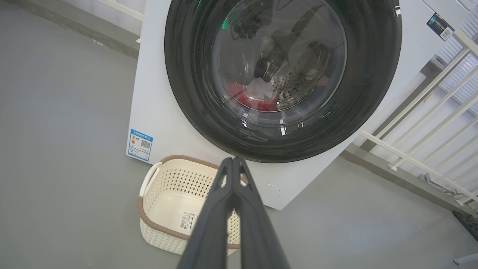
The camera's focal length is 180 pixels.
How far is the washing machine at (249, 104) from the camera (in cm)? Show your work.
True span ≈ 60.7 cm
Endpoints: (132, 104), (386, 104)
Apparent span = 386 − 132 = 254 px
Distance from the camera = focal length × true span ÷ apparent span = 180 × 60.7 ÷ 254 = 43.0 cm
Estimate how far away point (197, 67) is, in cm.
37.5
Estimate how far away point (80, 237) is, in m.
0.38
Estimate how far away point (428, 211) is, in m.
1.07
